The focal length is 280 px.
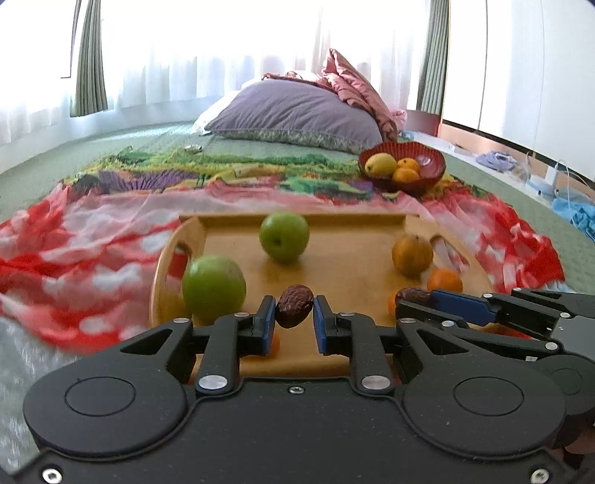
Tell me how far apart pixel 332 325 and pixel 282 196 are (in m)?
0.42

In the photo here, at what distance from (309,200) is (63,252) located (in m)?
0.41

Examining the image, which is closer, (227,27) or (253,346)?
(253,346)

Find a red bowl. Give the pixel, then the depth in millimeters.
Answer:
(428, 168), 620 millimeters

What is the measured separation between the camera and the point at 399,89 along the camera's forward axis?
158.6 cm

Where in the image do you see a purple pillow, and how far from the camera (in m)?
(298, 112), 0.940 m

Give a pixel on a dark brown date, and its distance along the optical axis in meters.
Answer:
[294,305], 0.137 meters

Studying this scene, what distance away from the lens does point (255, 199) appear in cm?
48.8

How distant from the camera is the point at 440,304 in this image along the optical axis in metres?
0.21

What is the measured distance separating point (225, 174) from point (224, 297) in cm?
40.2

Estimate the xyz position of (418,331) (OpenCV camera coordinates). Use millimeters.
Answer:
(44, 35, 88)

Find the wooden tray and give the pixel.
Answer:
(350, 257)

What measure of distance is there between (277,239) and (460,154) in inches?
50.47

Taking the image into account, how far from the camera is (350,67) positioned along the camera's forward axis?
109.3 centimetres

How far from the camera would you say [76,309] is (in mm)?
222

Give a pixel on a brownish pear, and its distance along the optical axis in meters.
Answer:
(412,256), 0.299 meters

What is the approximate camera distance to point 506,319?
16.0 centimetres

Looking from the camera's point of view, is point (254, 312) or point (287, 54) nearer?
point (254, 312)

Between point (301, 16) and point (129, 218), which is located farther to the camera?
point (301, 16)

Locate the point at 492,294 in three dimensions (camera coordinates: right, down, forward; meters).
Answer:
(0.162, 0.049, 0.183)

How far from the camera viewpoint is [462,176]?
0.78m

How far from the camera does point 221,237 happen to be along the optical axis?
0.36 m
